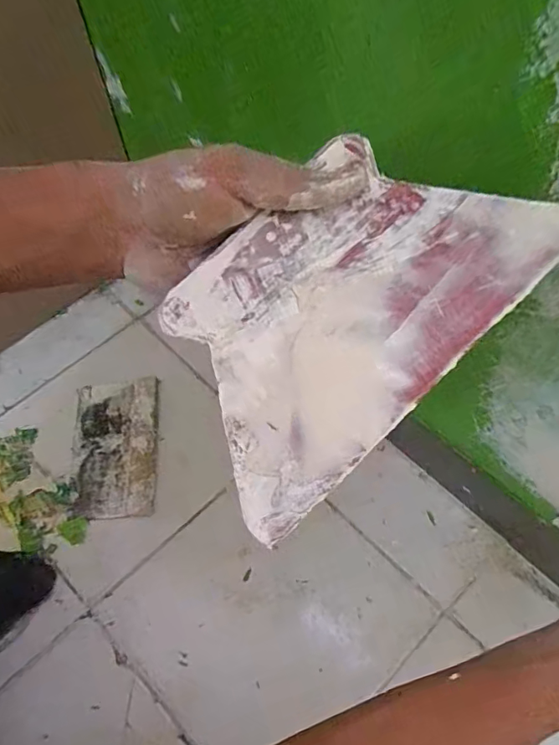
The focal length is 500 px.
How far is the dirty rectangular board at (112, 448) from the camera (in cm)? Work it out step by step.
Opposite edges: (115, 386), (113, 519)
Physical size ≈ 17.9 cm
Apparent size = √((115 - 113)² + (519 - 386)²) = 133 px
Distance from the camera = focal length × physical size / apparent size = 500 × 17.9 / 133 = 67.3 cm
